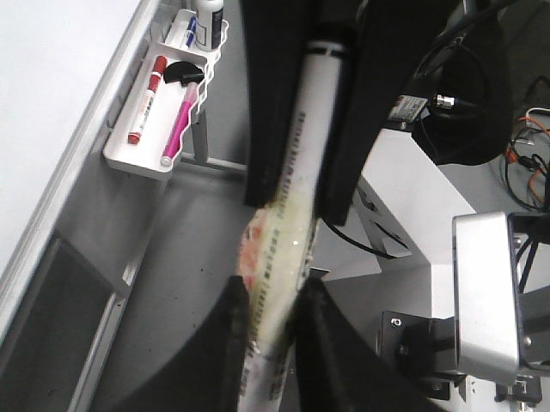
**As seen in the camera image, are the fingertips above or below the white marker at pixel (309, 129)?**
Below.

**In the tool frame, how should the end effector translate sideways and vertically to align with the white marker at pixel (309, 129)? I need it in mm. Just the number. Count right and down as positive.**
9, -49

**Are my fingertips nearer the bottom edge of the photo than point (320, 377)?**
No.

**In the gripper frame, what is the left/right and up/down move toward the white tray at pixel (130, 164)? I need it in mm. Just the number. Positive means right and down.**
-168, 79

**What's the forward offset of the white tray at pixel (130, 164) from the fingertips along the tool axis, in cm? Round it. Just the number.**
39

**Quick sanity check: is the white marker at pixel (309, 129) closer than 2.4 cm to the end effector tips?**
No.

